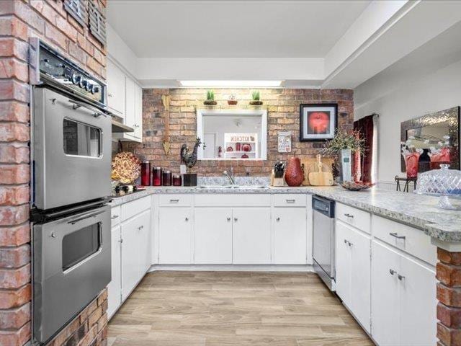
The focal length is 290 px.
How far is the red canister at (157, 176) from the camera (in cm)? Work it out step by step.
Endpoints: (156, 166), (156, 186)
Actual span: about 24.2 cm
Span in pixels = 186 - 166 = 20 px
Distance from the camera = focal length * actual span / span in pixels = 290 * 24.2 / 20 = 350.9 cm
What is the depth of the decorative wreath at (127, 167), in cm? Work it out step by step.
Endpoints: (126, 151), (126, 183)
Actual span: about 29.6 cm
Span in pixels = 183 - 151 = 32 px
Distance from the camera = focal length * actual span / span in pixels = 290 * 29.6 / 32 = 268.2 cm
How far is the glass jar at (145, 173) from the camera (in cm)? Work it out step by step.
Endpoints: (146, 160), (145, 186)
Actual span: about 32.3 cm
Span in pixels = sqrt((146 - 145)^2 + (186 - 160)^2) = 26 px
Distance from the camera = focal length * actual span / span in pixels = 290 * 32.3 / 26 = 360.3 cm
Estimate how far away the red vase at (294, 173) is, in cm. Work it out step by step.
Endpoints: (294, 156), (294, 186)
Actual span: about 35.9 cm
Span in pixels = 186 - 156 = 30 px
Distance from the camera = focal length * actual span / span in pixels = 290 * 35.9 / 30 = 347.0 cm
